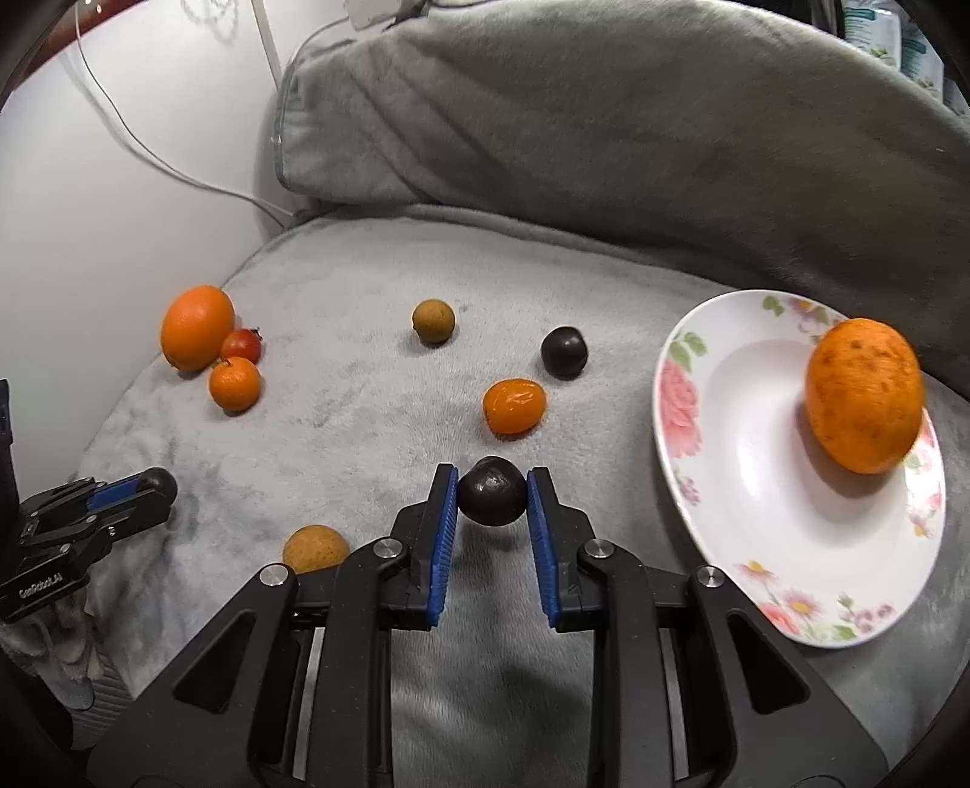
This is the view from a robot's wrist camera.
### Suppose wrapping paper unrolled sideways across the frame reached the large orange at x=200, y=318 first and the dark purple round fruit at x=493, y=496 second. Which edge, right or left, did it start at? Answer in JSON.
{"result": "left"}

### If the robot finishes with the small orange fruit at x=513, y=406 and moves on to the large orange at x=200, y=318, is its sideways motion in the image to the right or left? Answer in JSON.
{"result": "left"}

